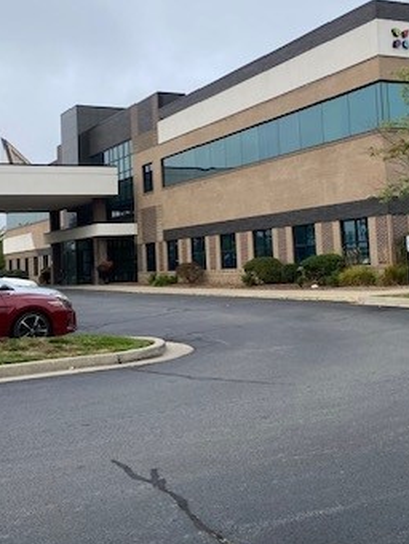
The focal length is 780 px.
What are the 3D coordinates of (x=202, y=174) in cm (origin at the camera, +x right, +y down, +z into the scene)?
(-13, -539, 4285)

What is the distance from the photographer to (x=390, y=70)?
2896cm

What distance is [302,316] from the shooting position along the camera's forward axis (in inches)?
750

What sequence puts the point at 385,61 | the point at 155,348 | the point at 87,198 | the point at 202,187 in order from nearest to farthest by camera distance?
1. the point at 155,348
2. the point at 385,61
3. the point at 202,187
4. the point at 87,198

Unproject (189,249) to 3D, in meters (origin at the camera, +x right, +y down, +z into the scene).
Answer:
(-0.87, -1.31, 44.74)

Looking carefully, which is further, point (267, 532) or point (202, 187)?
point (202, 187)

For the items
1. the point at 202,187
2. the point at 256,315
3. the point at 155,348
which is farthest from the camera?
the point at 202,187

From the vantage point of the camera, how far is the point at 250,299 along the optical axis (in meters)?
27.4

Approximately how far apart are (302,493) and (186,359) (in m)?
6.85

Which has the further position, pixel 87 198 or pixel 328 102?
pixel 87 198

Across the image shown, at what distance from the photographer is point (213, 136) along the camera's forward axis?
136ft

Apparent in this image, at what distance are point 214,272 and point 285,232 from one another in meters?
7.46

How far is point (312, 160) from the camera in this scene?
3283 centimetres

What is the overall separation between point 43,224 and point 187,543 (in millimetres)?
67807

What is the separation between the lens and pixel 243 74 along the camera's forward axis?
3836 cm

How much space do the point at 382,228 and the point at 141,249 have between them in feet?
81.8

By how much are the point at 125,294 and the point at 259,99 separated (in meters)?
11.2

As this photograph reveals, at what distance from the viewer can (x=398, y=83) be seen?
2919 cm

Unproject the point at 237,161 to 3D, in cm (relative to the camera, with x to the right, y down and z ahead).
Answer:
(166, -559, 3930)

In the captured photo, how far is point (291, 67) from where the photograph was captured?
3439 cm

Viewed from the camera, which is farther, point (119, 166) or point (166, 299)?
point (119, 166)

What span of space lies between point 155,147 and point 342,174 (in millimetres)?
19972

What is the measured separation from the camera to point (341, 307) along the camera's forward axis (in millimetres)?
21310
